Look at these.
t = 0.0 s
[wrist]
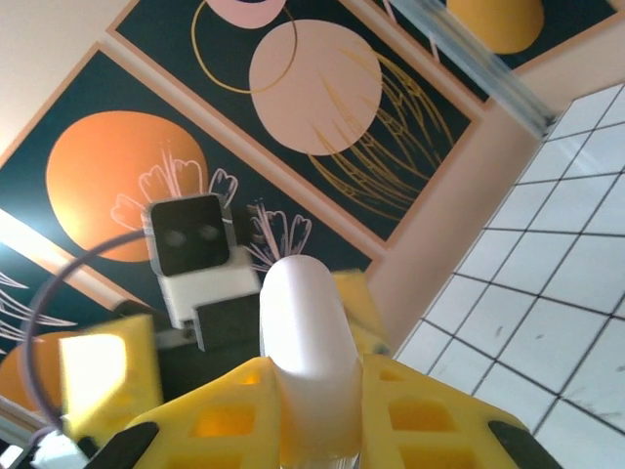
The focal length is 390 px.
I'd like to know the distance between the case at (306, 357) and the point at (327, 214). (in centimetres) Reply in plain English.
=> The case at (306, 357) and the point at (327, 214) sit about 65.4cm from each other.
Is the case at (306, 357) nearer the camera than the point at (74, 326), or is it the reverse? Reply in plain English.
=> In the comparison between the case at (306, 357) and the point at (74, 326), the closer to the camera is the case at (306, 357).
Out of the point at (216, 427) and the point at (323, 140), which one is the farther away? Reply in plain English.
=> Measured from the camera, the farther of the point at (216, 427) and the point at (323, 140) is the point at (323, 140).
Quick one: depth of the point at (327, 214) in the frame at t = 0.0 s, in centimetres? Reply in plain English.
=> The image puts the point at (327, 214) in the frame at t = 0.0 s at a depth of 73.3cm.
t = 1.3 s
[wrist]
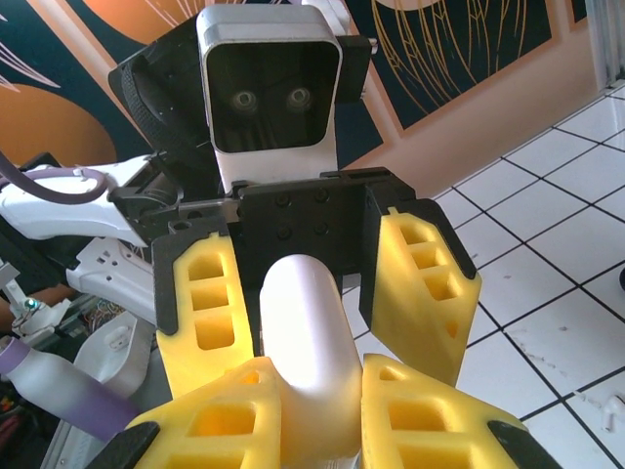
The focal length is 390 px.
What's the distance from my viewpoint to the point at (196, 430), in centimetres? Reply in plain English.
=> The depth of the point at (196, 430) is 6.3cm.
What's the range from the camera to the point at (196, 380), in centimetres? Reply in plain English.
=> In camera coordinates, the point at (196, 380) has a depth of 10.0cm.
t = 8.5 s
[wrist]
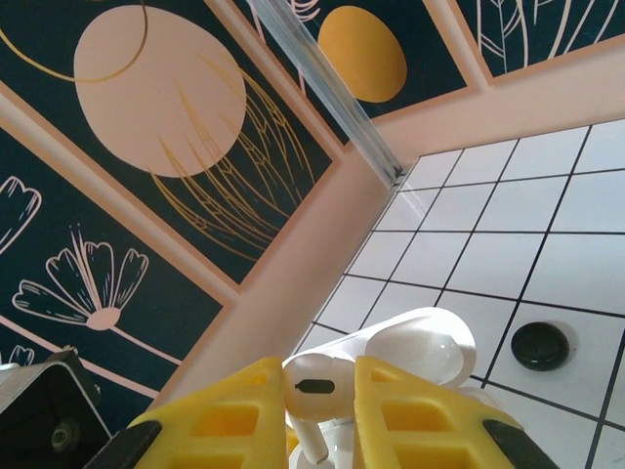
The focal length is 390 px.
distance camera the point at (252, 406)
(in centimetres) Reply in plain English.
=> The depth of the point at (252, 406) is 7.0cm.
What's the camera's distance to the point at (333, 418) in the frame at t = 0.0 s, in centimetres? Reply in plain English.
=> The distance between the lens and the point at (333, 418) in the frame at t = 0.0 s is 7.8cm.
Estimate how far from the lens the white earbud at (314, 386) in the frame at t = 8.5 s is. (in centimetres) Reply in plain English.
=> The camera sees the white earbud at (314, 386) in the frame at t = 8.5 s at a depth of 9.0cm.
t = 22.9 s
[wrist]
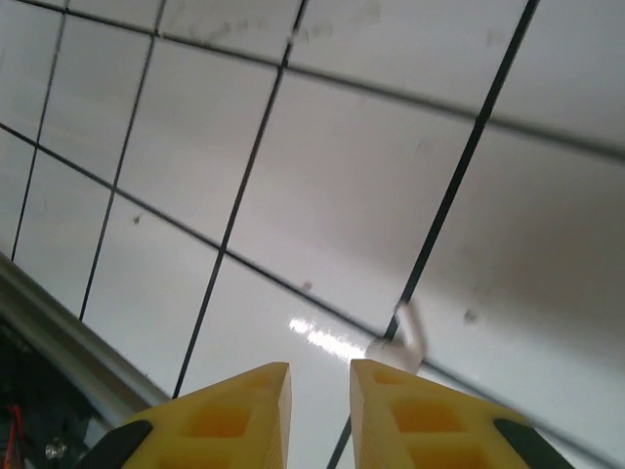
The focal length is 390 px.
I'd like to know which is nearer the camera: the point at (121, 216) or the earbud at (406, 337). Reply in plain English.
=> Looking at the point at (121, 216) and the earbud at (406, 337), the camera sits closer to the earbud at (406, 337).
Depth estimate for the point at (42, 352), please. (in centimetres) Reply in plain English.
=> The distance from the camera to the point at (42, 352) is 28.8cm.
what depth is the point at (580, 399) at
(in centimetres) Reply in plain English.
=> The range from the camera to the point at (580, 399) is 13.6cm.
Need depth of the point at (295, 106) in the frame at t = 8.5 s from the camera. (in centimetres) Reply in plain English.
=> The scene depth at the point at (295, 106) in the frame at t = 8.5 s is 71.6cm.
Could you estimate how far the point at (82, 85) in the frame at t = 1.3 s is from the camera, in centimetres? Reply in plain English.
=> Relative to the camera, the point at (82, 85) in the frame at t = 1.3 s sits at a depth of 58.5cm.
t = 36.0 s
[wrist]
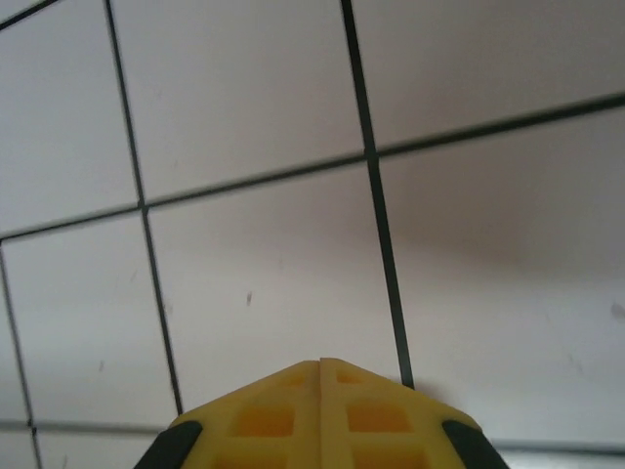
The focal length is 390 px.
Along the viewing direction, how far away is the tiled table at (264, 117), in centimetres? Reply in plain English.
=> The scene depth at the tiled table at (264, 117) is 14.1cm.
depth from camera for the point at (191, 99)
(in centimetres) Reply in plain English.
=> Seen from the camera, the point at (191, 99) lies at a depth of 15.1cm.
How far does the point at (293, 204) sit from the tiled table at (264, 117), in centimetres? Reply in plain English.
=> The Euclidean distance from the tiled table at (264, 117) to the point at (293, 204) measures 3.4cm.
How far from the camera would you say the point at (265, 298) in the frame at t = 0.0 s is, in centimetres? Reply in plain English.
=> The point at (265, 298) in the frame at t = 0.0 s has a depth from the camera of 10.8cm.
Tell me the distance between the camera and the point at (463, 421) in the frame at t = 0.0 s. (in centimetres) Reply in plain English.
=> The point at (463, 421) in the frame at t = 0.0 s has a depth from the camera of 6.2cm.
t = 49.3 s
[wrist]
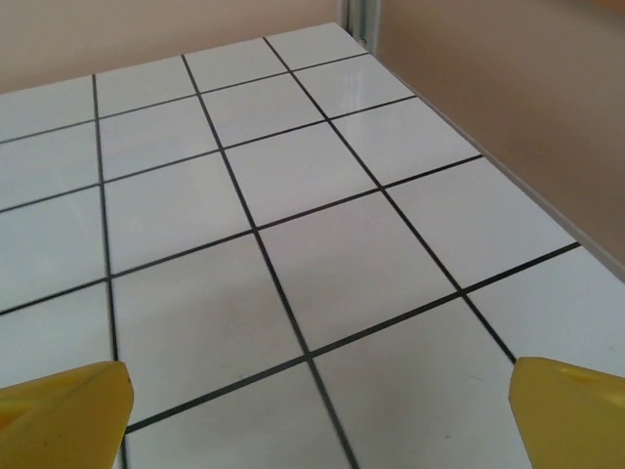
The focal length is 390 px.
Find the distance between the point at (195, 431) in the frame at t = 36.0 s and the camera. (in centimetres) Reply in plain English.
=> The distance between the lens and the point at (195, 431) in the frame at t = 36.0 s is 6.1cm.
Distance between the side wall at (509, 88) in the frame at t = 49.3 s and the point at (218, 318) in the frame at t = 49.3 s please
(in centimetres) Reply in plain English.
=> The side wall at (509, 88) in the frame at t = 49.3 s and the point at (218, 318) in the frame at t = 49.3 s are 31.0cm apart.
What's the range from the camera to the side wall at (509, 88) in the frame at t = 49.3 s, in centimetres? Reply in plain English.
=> Seen from the camera, the side wall at (509, 88) in the frame at t = 49.3 s lies at a depth of 33.6cm.
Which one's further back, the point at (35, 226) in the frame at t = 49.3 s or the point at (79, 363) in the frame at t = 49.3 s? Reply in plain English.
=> Of the pair the point at (35, 226) in the frame at t = 49.3 s and the point at (79, 363) in the frame at t = 49.3 s, the one farther out is the point at (35, 226) in the frame at t = 49.3 s.
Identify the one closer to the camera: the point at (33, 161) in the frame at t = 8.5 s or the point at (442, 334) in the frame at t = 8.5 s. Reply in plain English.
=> Depth-wise, of the point at (33, 161) in the frame at t = 8.5 s and the point at (442, 334) in the frame at t = 8.5 s, the nearer is the point at (442, 334) in the frame at t = 8.5 s.
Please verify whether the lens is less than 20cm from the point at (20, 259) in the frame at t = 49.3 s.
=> No.
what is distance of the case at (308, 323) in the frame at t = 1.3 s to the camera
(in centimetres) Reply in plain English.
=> The distance from the camera to the case at (308, 323) in the frame at t = 1.3 s is 9.1cm.
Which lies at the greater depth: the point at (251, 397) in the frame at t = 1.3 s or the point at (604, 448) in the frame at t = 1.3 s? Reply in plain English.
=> Of the pair the point at (251, 397) in the frame at t = 1.3 s and the point at (604, 448) in the frame at t = 1.3 s, the one farther out is the point at (604, 448) in the frame at t = 1.3 s.
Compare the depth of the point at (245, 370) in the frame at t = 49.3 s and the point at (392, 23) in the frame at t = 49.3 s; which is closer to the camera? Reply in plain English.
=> Of the point at (245, 370) in the frame at t = 49.3 s and the point at (392, 23) in the frame at t = 49.3 s, the one in front from the camera's view is the point at (245, 370) in the frame at t = 49.3 s.
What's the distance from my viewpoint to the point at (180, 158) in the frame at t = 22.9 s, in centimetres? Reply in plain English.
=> The image puts the point at (180, 158) in the frame at t = 22.9 s at a depth of 22.5cm.
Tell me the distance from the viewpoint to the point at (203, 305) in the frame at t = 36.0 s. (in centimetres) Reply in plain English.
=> Seen from the camera, the point at (203, 305) in the frame at t = 36.0 s lies at a depth of 15.7cm.
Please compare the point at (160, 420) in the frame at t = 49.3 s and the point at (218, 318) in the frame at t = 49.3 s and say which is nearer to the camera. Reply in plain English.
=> Between the point at (160, 420) in the frame at t = 49.3 s and the point at (218, 318) in the frame at t = 49.3 s, the lens is nearest to the point at (160, 420) in the frame at t = 49.3 s.
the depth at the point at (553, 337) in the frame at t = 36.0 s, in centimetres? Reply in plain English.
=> The depth of the point at (553, 337) in the frame at t = 36.0 s is 11.5cm.
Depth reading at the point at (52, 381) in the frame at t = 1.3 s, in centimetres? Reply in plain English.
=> The point at (52, 381) in the frame at t = 1.3 s is at a depth of 57.0cm.
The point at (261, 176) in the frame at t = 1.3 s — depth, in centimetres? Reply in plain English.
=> From where the picture was taken, the point at (261, 176) in the frame at t = 1.3 s is about 15.6cm away.
